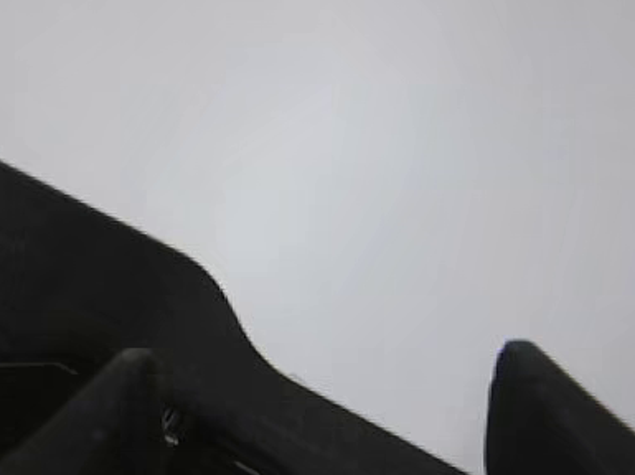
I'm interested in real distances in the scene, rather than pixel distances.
| line length the spot at x=258, y=22 to the spot at x=391, y=314 | 13.9 centimetres |
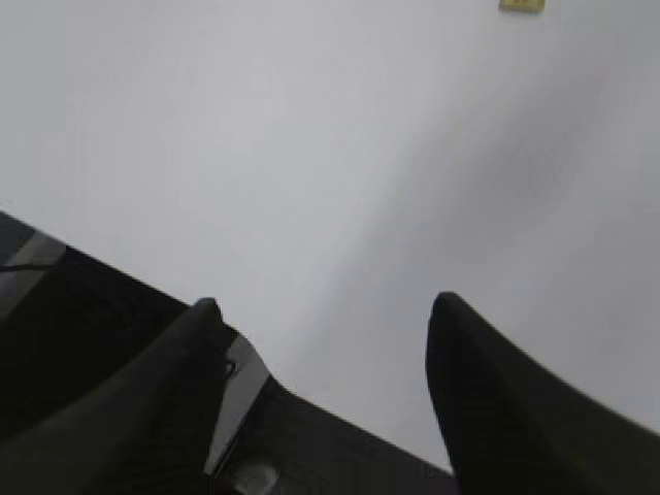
| line length the spot at x=395, y=259 to the spot at x=638, y=90 | 16.3 centimetres |
